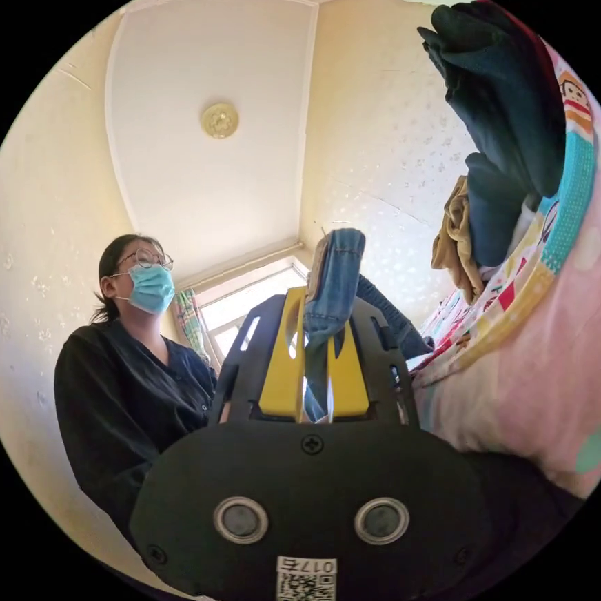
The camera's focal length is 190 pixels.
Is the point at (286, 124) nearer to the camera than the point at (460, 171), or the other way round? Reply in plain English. Should be the point at (460, 171).
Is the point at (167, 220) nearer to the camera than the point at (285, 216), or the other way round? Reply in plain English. Should be the point at (167, 220).
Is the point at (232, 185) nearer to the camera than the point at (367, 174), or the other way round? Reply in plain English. Should be the point at (367, 174).
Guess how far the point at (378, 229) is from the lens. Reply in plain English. About 6.7 ft.
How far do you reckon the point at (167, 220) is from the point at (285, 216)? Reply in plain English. Roughly 6.0 ft.
